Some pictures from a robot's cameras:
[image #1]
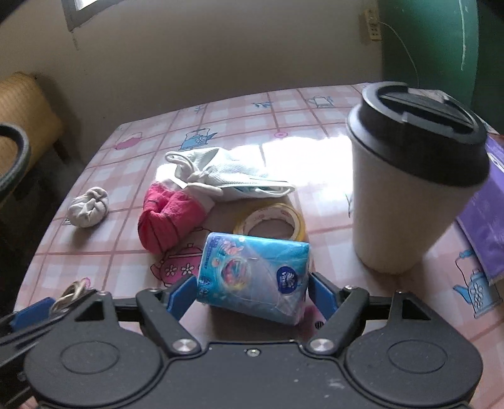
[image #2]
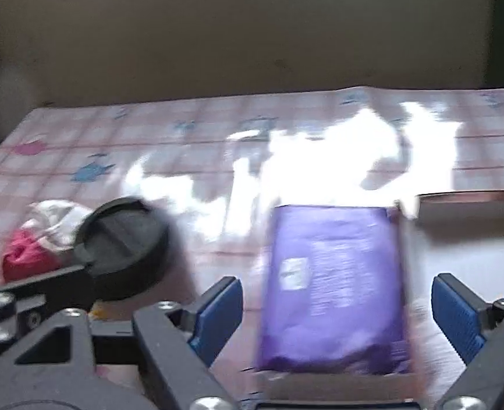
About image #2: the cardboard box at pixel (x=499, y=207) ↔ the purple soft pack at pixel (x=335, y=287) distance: 0.211 metres.
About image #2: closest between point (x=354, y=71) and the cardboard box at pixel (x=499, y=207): The cardboard box at pixel (x=499, y=207).
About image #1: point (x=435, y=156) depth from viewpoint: 0.068 metres.
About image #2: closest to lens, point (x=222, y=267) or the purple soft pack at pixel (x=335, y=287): The purple soft pack at pixel (x=335, y=287).
